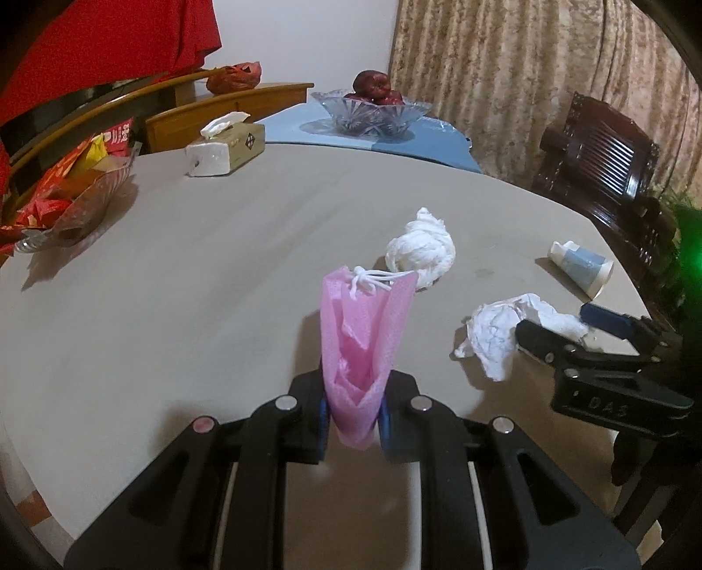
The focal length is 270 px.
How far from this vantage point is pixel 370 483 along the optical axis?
0.110 meters

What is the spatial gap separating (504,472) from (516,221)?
1.137ft

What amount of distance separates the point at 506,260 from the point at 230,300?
258 mm

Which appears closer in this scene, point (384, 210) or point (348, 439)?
point (348, 439)

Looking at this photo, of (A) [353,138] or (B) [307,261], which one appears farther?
(A) [353,138]

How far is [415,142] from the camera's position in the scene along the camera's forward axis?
0.516 metres

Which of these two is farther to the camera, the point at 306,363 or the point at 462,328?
the point at 462,328

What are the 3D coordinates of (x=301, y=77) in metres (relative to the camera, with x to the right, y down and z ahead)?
(-0.342, -1.382, 1.350)

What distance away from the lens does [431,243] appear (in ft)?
0.622

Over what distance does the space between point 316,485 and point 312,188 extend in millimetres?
304

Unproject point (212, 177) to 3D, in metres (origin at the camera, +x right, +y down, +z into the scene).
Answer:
(-0.210, -0.164, 0.338)

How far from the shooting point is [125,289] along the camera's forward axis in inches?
7.13

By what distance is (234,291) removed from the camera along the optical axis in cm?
19.1

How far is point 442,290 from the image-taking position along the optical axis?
209 mm

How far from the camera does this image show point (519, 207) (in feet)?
1.134

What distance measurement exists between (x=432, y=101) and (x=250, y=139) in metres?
2.105

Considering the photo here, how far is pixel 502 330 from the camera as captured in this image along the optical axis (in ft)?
0.512
